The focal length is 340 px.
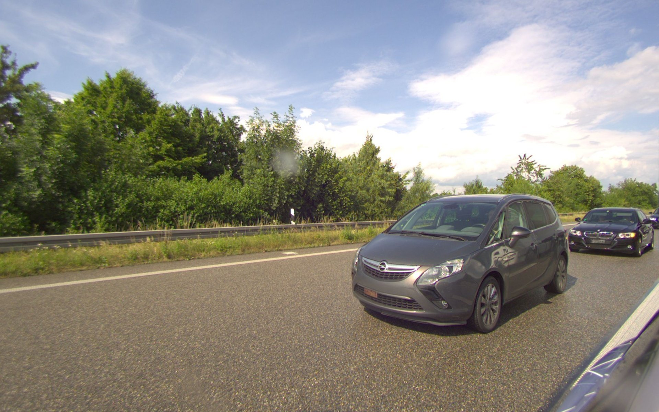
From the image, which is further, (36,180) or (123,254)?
(36,180)

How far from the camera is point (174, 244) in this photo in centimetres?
958

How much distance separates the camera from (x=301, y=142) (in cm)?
1621

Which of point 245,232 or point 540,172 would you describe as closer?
point 245,232

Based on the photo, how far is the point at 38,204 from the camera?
10.2 metres

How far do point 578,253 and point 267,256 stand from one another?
9167 millimetres

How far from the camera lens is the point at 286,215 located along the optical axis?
1599 centimetres

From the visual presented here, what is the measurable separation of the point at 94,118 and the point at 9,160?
6198mm

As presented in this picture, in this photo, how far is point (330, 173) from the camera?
696 inches

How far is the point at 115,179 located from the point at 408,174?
77.2 ft

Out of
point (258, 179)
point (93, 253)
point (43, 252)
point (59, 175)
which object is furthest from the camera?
point (258, 179)

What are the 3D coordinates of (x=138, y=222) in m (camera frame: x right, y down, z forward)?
(-6.50, 0.67, 11.83)

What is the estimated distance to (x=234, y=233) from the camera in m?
11.0

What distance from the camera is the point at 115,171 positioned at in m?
12.8

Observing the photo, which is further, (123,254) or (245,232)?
(245,232)

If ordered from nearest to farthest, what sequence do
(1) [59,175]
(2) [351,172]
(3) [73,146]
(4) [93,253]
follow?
1. (4) [93,253]
2. (1) [59,175]
3. (3) [73,146]
4. (2) [351,172]

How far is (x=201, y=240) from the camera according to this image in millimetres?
10350

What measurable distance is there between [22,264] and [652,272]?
13.6m

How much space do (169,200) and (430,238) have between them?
10.8 metres

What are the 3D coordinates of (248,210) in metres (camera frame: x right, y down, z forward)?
(-3.18, 0.34, 14.19)

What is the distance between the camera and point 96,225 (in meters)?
10.6

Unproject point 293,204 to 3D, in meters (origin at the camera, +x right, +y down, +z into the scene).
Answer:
(-1.42, 0.12, 15.48)

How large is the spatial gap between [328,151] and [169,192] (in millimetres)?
8882
